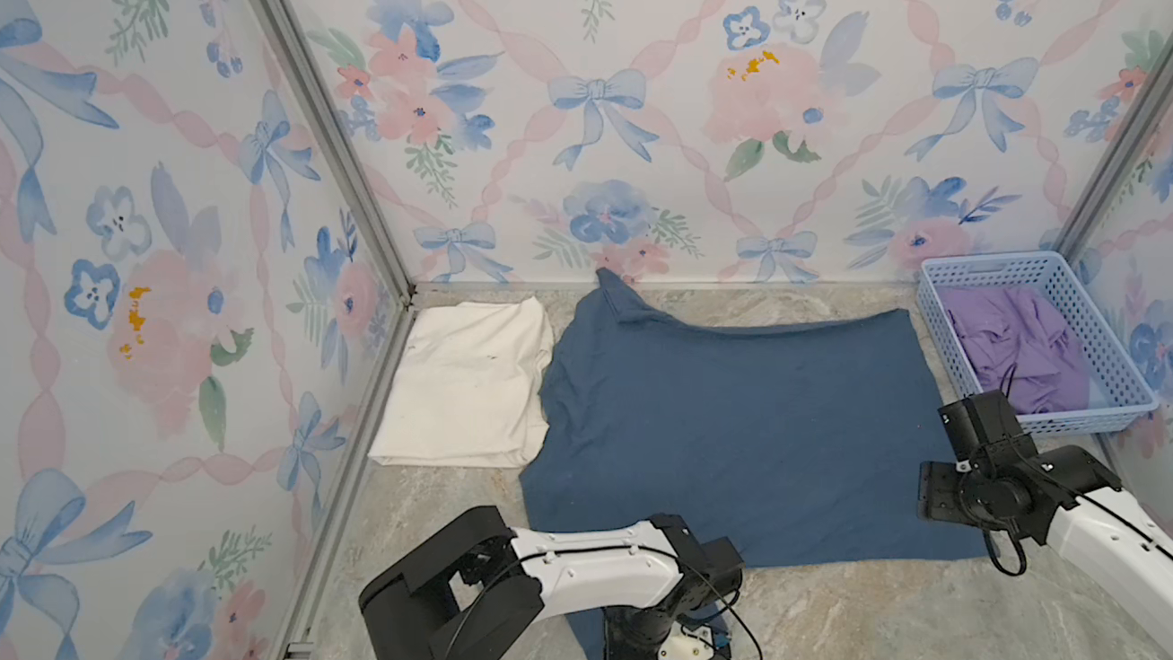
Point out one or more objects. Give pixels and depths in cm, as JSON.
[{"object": "purple t-shirt in basket", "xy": [1008, 335], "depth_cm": 113.1}]
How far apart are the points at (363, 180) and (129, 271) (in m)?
0.487
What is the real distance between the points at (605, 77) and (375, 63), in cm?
32.2
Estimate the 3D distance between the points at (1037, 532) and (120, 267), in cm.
86.3
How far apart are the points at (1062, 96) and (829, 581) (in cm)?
77.1
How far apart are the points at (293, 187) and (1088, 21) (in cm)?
110.6
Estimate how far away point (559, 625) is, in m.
0.854
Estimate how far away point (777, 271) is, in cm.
125.4
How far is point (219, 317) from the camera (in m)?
0.776
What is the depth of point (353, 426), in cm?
110.4
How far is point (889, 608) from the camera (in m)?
0.874
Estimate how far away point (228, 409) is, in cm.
78.8
